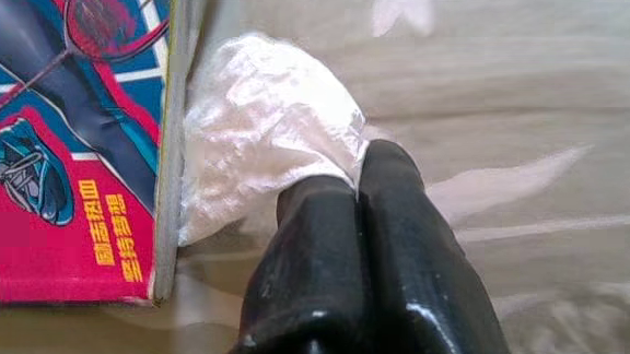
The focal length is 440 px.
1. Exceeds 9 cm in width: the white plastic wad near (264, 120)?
No.
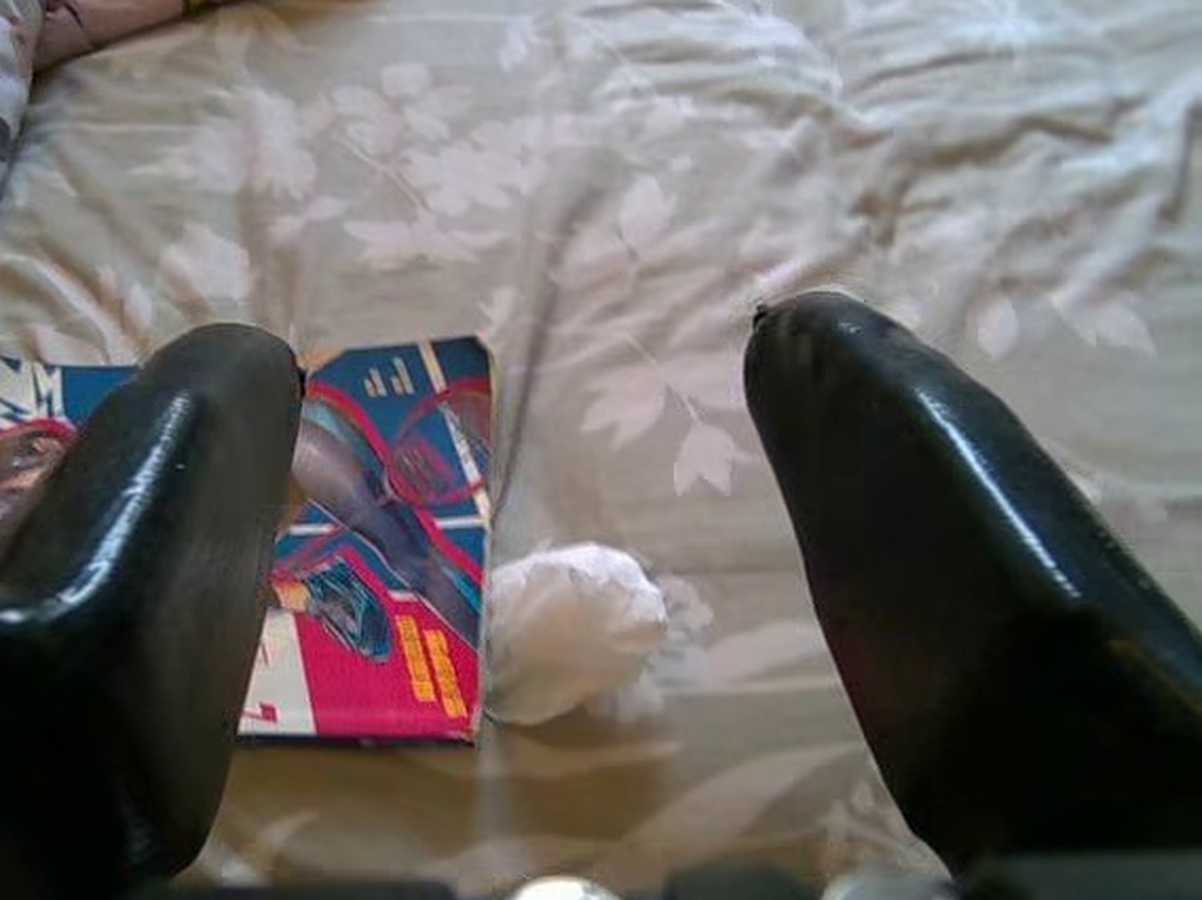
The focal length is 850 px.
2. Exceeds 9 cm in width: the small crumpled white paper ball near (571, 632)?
No.
